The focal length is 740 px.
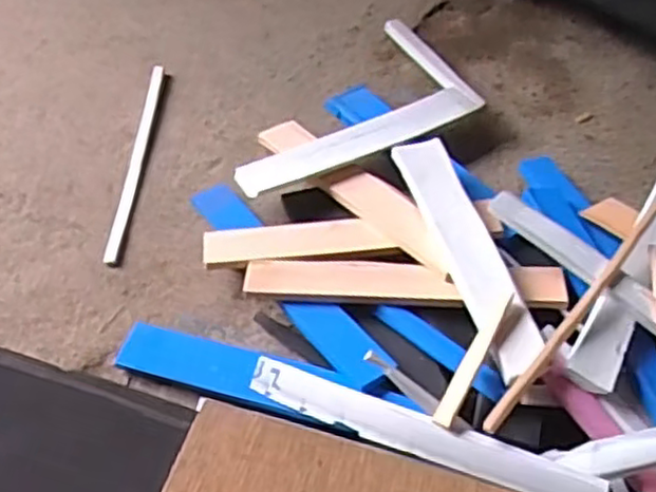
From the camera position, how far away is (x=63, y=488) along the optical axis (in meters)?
0.532

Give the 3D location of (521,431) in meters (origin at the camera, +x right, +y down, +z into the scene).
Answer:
(0.152, 0.146, 0.577)

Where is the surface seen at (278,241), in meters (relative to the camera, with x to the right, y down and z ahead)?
(-0.047, -0.005, 0.712)

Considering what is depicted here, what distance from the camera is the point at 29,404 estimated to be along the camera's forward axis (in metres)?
0.560

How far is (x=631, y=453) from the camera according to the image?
545 mm

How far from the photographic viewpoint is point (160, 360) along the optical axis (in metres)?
0.639

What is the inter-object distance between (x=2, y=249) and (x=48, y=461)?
0.266m

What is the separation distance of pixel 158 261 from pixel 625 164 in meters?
0.520

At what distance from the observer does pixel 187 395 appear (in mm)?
647

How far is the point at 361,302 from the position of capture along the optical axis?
0.665 metres

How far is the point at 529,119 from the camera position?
2.858ft

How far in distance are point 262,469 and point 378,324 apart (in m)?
0.173

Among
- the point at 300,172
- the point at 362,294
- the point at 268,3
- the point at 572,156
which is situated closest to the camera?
the point at 362,294

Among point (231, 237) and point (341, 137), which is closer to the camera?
point (231, 237)

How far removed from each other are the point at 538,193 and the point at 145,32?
20.89 inches

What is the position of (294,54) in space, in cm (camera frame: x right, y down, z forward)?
(-4.2, -23.8, 92.1)

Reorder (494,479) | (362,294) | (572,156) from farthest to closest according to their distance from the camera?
1. (572,156)
2. (362,294)
3. (494,479)

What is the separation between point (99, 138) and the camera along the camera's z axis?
0.828 m

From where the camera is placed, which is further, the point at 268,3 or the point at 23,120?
the point at 268,3

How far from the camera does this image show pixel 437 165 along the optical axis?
28.28 inches

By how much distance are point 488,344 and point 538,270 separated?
0.126 m

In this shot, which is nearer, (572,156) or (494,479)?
(494,479)

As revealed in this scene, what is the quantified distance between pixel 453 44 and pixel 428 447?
575 mm
